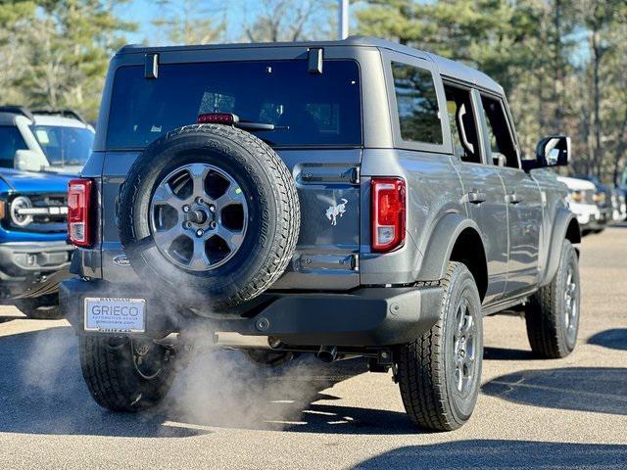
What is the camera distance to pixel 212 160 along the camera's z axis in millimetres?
5246

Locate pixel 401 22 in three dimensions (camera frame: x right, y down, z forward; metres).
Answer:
(3.66, -8.90, 48.12)

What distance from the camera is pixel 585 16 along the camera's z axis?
5403 centimetres

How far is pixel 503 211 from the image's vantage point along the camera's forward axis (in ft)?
22.8

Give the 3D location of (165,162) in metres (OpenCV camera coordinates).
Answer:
(-0.68, -0.34, 5.30)

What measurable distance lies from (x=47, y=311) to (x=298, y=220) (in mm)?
5712

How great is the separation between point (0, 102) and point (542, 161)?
48.3 m

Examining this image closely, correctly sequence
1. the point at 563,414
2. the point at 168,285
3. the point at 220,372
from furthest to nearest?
1. the point at 220,372
2. the point at 563,414
3. the point at 168,285

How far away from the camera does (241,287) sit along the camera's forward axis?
5.18m

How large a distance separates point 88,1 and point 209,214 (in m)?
50.6

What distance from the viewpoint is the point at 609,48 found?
181ft

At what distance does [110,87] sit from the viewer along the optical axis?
6.06 metres

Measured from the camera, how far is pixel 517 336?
967cm

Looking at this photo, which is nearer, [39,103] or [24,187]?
[24,187]

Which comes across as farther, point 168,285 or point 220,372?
point 220,372

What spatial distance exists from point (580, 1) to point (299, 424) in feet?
167

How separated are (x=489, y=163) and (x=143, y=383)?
2531 mm

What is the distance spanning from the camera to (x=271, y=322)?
17.7 feet

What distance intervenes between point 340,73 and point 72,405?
8.38ft

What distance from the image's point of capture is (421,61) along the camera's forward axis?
20.4ft

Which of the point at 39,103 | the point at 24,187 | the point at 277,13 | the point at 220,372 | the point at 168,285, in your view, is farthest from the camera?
the point at 39,103

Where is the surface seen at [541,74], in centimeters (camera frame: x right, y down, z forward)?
(1190, -837, 6019)

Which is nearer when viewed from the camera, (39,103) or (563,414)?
(563,414)
